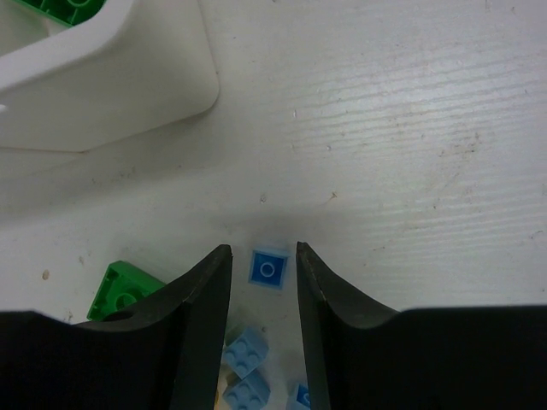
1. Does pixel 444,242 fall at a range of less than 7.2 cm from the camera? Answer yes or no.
No.
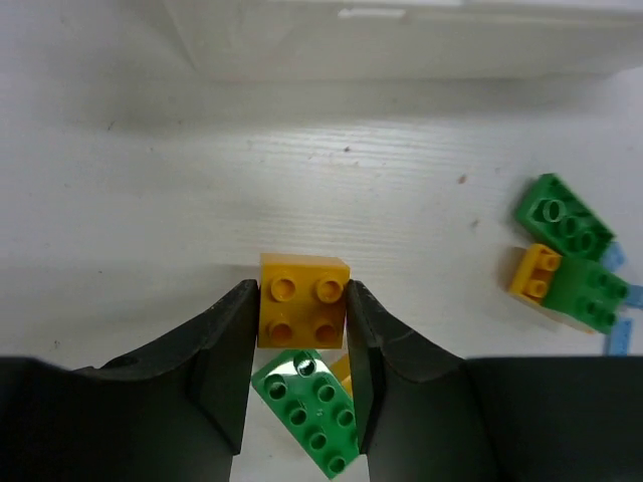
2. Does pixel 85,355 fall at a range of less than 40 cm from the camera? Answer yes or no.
Yes.
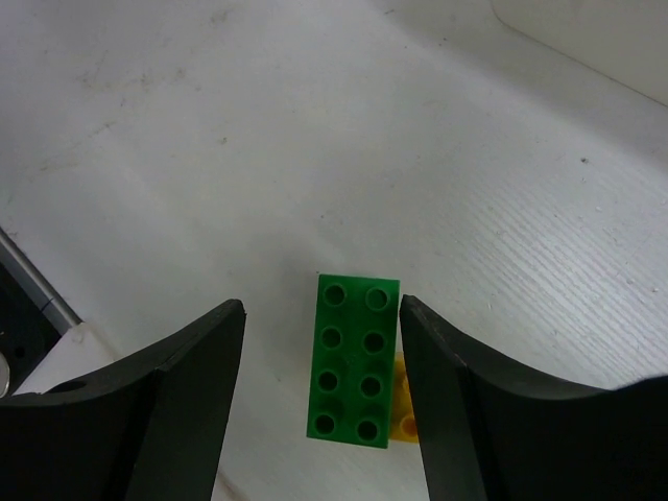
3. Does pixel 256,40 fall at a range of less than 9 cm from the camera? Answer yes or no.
No.
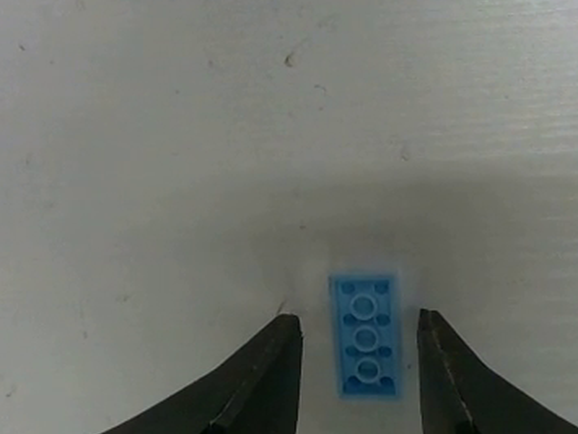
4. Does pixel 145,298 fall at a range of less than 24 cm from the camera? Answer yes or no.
Yes.
